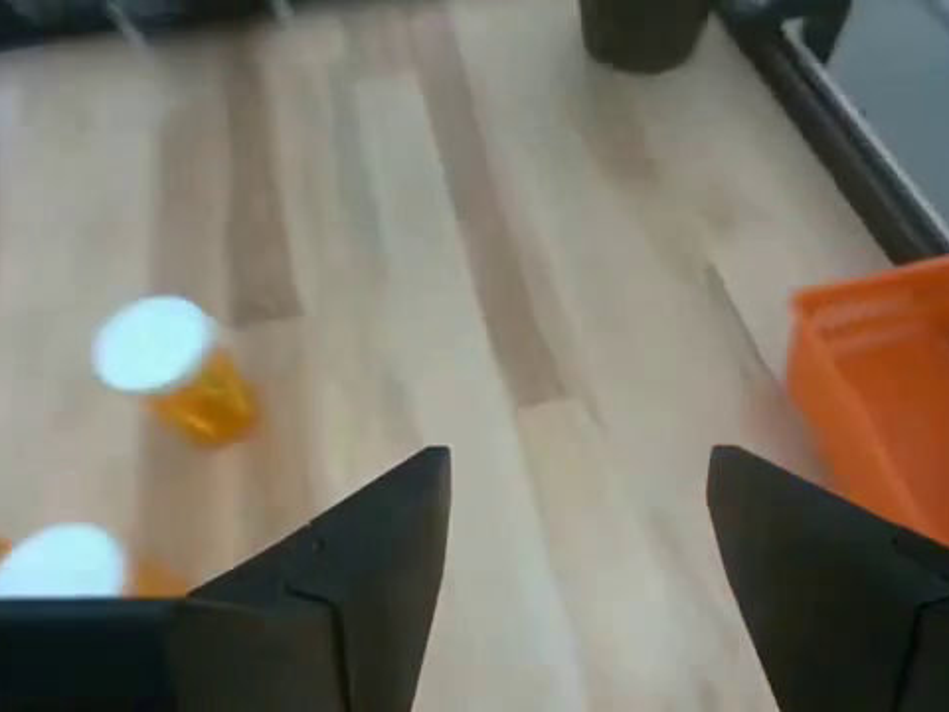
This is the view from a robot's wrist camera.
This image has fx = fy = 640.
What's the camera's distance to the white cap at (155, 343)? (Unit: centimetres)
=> Its depth is about 25.6cm.
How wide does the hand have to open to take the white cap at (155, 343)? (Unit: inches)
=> 1.9in or so.
